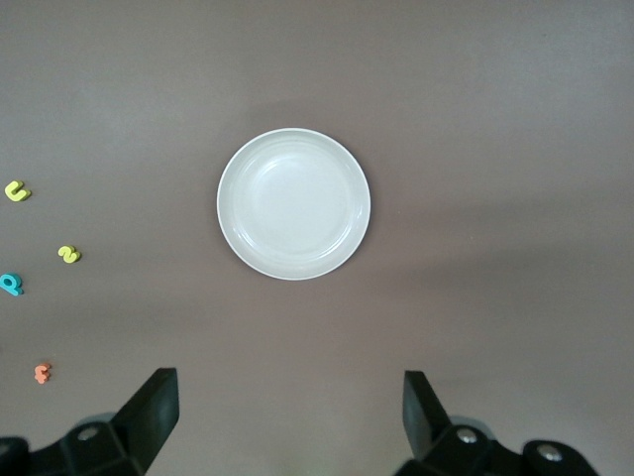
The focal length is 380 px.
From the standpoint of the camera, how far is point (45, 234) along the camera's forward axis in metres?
0.531

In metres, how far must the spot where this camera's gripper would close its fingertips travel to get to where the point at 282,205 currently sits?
0.368

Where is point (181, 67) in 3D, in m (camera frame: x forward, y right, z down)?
(0.479, -0.173, -0.216)

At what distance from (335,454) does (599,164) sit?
577 millimetres

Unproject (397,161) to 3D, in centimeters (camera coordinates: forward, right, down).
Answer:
(50.5, 10.3, -10.3)

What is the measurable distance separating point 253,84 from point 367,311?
0.344 meters

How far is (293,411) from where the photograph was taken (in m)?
0.595

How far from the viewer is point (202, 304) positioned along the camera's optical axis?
1.820 feet

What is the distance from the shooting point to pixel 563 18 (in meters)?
0.463

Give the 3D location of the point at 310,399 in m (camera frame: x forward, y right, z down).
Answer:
(0.590, -0.014, 0.246)

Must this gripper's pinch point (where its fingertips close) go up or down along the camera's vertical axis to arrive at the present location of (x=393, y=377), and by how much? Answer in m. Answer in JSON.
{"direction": "down", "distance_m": 0.149}

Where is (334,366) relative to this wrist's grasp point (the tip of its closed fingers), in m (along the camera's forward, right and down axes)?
(0.412, 0.033, 0.131)

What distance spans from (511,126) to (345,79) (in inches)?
8.81

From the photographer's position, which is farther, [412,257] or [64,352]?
[64,352]

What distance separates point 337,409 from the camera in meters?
0.594

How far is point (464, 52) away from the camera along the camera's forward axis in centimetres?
47.3

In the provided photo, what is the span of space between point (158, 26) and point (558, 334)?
0.689 meters

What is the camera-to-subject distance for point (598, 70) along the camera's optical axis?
0.477 metres

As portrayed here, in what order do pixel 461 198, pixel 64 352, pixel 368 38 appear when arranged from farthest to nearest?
1. pixel 64 352
2. pixel 461 198
3. pixel 368 38

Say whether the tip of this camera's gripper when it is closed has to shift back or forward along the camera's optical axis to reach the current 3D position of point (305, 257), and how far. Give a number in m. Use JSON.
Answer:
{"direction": "forward", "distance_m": 0.366}

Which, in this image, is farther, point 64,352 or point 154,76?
point 64,352

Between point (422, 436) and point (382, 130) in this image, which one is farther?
point (382, 130)

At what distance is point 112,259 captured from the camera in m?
0.539

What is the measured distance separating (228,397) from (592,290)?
1.846ft

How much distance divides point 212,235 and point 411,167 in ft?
0.936

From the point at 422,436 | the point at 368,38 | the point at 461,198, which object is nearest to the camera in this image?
the point at 422,436

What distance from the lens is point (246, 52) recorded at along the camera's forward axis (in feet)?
1.555
